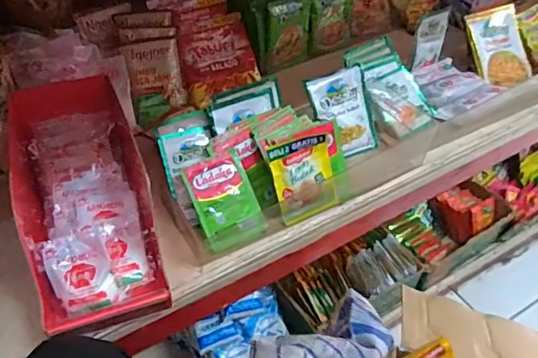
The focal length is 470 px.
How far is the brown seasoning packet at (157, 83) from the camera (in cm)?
62.7
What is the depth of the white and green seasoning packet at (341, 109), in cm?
57.5
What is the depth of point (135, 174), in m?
0.430
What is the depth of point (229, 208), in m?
0.489
